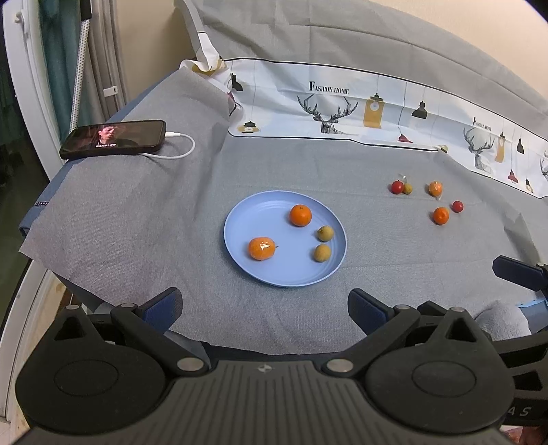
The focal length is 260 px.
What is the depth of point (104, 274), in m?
0.213
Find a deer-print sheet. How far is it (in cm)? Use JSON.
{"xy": [282, 99], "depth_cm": 68.6}
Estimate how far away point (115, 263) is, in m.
0.227
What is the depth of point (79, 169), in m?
0.252
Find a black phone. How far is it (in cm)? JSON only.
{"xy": [134, 136], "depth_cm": 30.7}
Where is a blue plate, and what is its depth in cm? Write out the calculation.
Position in the image: (263, 214)
Edges: (224, 238), (346, 238)
Size in the image = 346 - 224 = 122 px
Actual size ≈ 19.7 cm
Depth = focal length * actual size / size in the image = 260 * 19.7 / 122 = 42.0 cm
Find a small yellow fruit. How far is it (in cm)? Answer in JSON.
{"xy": [326, 232], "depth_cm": 41.4}
